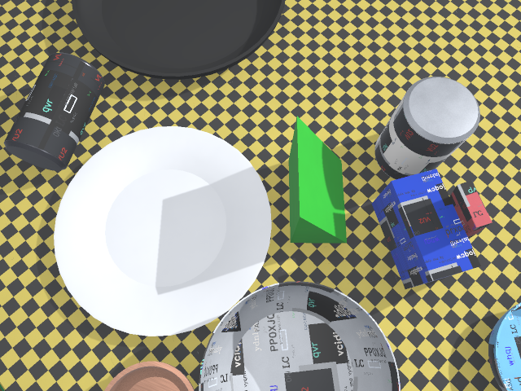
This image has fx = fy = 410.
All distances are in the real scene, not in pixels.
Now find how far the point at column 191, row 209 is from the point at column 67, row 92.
18.7 centimeters
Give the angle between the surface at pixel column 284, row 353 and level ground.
0°
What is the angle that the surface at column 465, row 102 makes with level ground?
0°
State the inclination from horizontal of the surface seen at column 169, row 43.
0°
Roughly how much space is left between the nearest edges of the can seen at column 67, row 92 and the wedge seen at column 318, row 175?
23.7 centimeters
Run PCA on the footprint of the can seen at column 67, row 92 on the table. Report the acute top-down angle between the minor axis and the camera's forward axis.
75°
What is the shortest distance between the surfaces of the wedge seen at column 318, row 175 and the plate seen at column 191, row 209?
2.1 centimeters
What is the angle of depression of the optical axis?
71°
